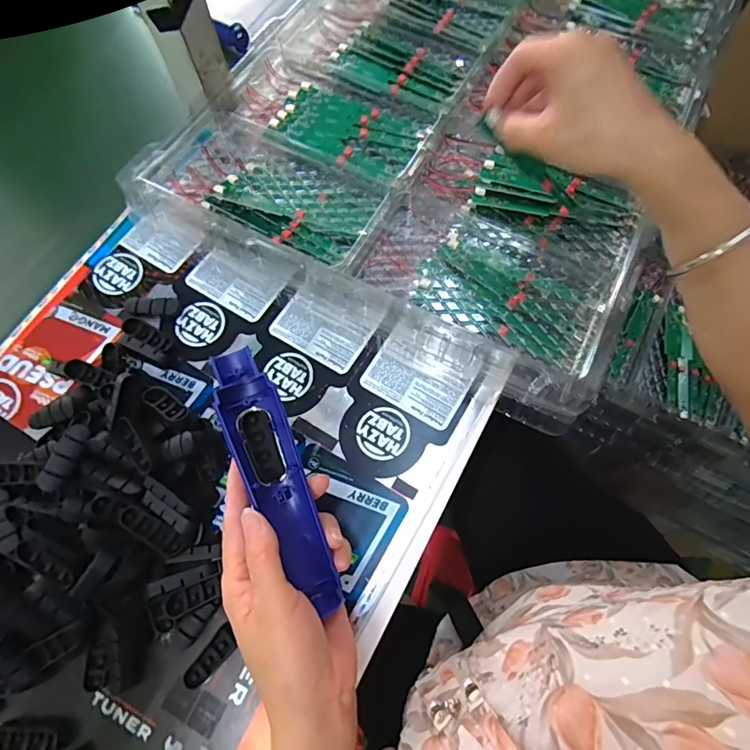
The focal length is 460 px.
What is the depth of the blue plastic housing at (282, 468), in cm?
29.8
